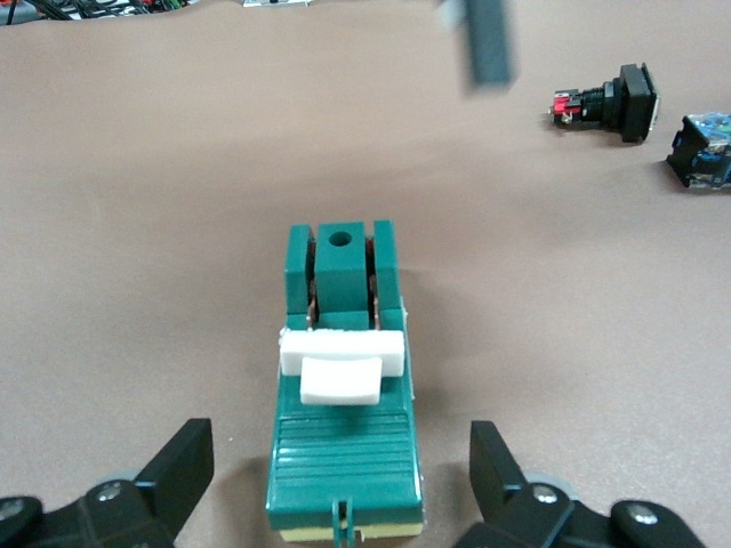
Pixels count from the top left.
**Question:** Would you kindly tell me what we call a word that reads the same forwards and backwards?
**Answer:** A palindrome

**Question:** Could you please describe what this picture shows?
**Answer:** A green electrical device with a white part across it lies on a beige-brown surface between two black gripper fingers, with a couple of small dark components off to the upper right and some wires at the top left.

**Question:** Which of the white toggle at (339,367) and pixel (699,387) is at the front, depth-wise? Reply in plain English.
**Answer:** Of the white toggle at (339,367) and pixel (699,387), the lower depth value goes to the white toggle at (339,367).

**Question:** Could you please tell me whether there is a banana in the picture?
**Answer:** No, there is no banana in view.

**Question:** Which one is deeper in the image, pixel (652,290) or pixel (644,39)? Reply in plain English.
**Answer:** Seen from the camera, of pixel (644,39) and pixel (652,290) the further one is pixel (644,39).

